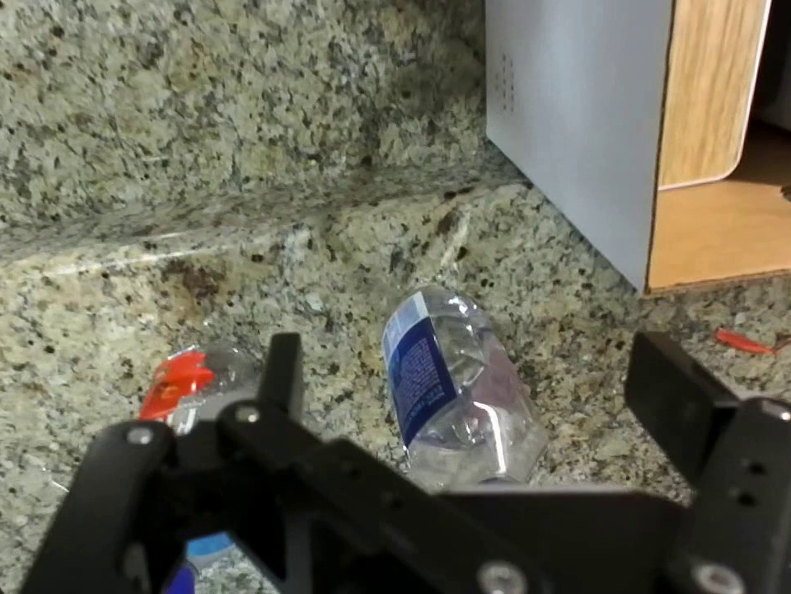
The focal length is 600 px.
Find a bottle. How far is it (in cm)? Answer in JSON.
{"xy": [468, 419], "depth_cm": 29.1}
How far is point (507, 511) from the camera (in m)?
0.092
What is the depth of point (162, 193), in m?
0.469
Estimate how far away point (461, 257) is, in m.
0.392
